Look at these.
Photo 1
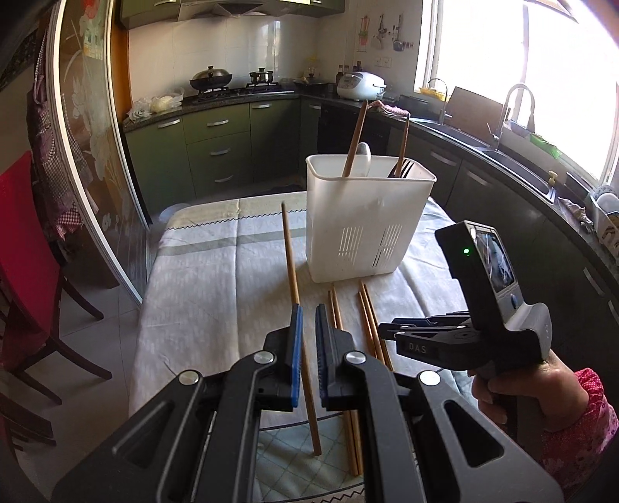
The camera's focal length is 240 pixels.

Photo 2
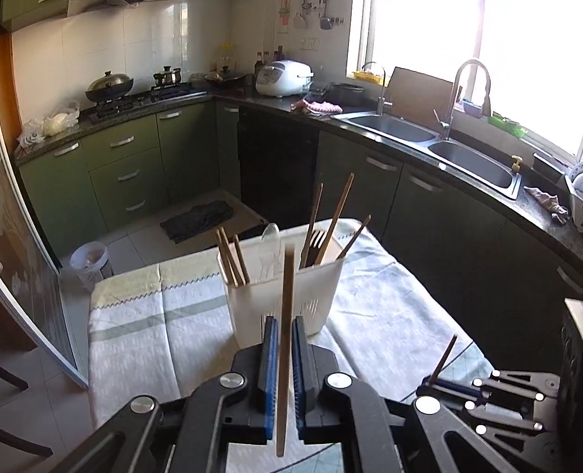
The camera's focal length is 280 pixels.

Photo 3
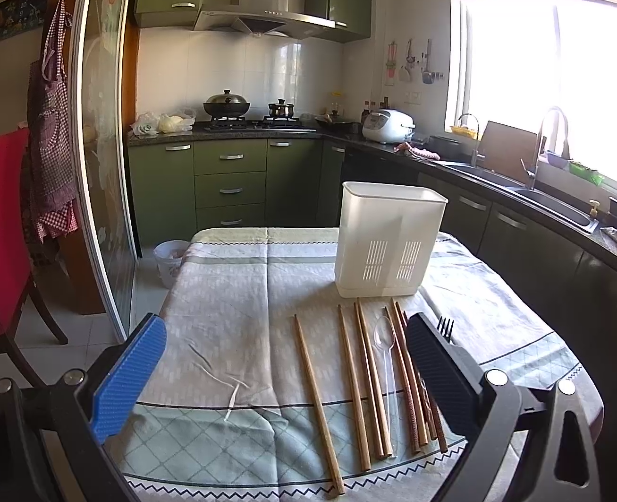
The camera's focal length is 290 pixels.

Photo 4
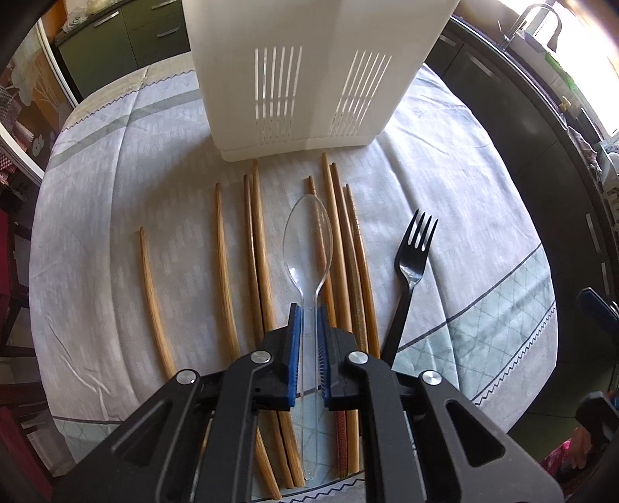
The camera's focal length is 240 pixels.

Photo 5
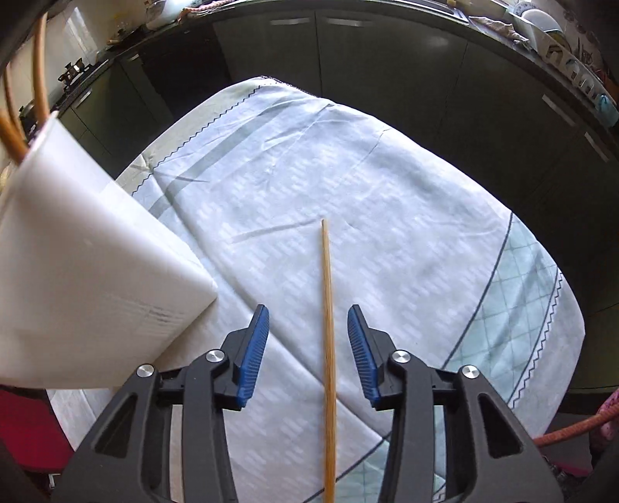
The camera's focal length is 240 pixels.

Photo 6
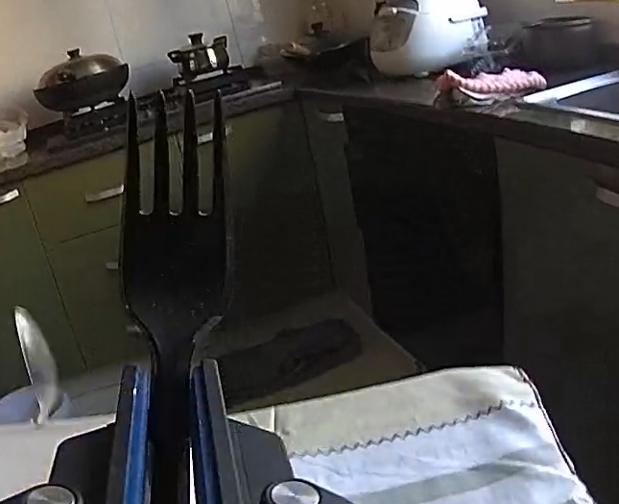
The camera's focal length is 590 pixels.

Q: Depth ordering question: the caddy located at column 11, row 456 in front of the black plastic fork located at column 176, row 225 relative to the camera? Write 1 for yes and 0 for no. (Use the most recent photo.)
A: 0
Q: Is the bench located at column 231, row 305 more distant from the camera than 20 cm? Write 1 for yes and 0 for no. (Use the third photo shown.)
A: 1
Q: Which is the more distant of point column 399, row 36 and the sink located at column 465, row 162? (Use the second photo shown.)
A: Point column 399, row 36.
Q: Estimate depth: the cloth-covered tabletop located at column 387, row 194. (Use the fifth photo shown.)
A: Approximately 18.7 cm.
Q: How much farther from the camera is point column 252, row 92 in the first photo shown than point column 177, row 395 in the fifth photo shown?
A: 136.2 cm.
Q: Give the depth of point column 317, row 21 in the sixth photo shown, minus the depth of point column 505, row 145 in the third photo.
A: 89.1 cm.
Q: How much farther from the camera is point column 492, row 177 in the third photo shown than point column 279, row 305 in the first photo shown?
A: 92.7 cm.
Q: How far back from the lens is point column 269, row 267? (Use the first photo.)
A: Approximately 34.1 cm.
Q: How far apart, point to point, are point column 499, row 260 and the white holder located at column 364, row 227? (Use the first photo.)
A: Approximately 15.3 cm.
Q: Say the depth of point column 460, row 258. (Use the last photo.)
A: Approximately 124.1 cm.
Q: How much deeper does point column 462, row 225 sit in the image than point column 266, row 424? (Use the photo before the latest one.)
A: Approximately 3.7 cm.
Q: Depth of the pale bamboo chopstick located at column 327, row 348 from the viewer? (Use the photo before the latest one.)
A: Approximately 14.9 cm.
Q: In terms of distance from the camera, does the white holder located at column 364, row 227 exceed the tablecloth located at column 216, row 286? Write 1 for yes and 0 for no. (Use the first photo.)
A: 0
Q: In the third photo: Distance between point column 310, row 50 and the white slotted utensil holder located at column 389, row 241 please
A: Approximately 234.7 cm.
